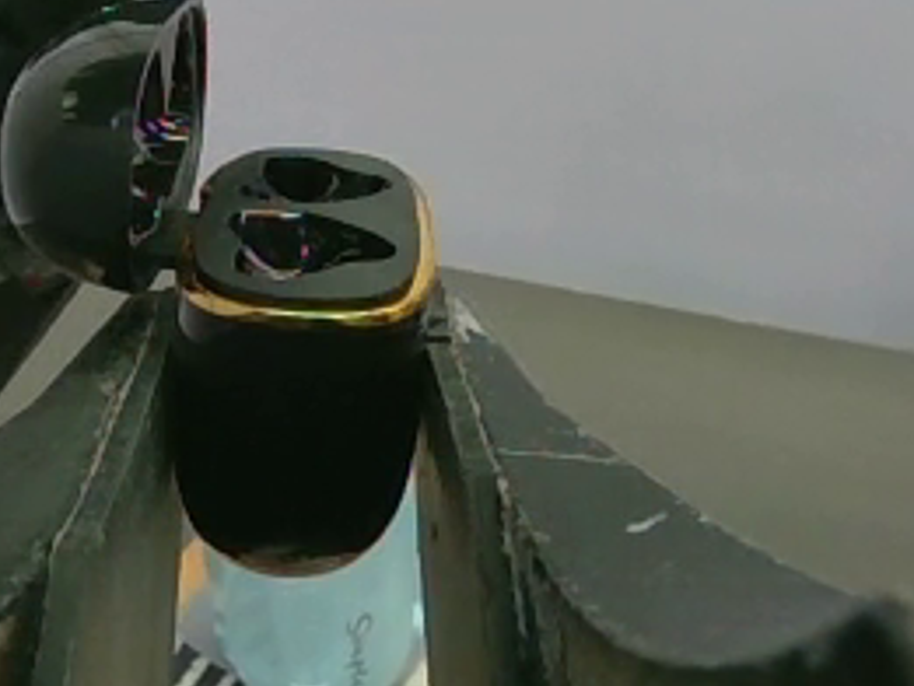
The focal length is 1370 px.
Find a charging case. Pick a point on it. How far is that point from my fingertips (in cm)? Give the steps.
Where the fingertips would meet: at (299, 325), depth ≈ 14.9 cm
Charging case: at (306, 442), depth ≈ 12.0 cm
Ahead = object depth - fingertip depth = 12.0 - 14.9 = -2.9 cm
Right of the fingertips ≈ 0.0 cm
Down from the fingertips ≈ 0.7 cm
Distance = √(ahead² + right² + down²) = √((-2.9)² + 0.0² + 0.7²) = 3.0 cm
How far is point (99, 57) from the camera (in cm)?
11.9
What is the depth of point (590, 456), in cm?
9.7
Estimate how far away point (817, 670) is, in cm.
3.6
